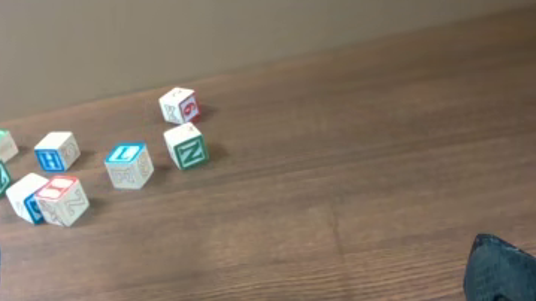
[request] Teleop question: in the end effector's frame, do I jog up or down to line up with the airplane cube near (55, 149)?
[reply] To aim directly at the airplane cube near (55, 149), the end effector must shift, in its own frame, down.
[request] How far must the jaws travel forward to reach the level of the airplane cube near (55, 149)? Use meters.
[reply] The airplane cube near (55, 149): 0.341 m.
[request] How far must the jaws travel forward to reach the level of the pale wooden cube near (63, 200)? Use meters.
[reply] The pale wooden cube near (63, 200): 0.258 m.
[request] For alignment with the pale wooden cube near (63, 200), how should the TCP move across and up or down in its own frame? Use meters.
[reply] Move the gripper 0.146 m left and 0.193 m down.
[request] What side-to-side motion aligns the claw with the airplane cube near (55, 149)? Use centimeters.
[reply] Just about 18.1 cm left.
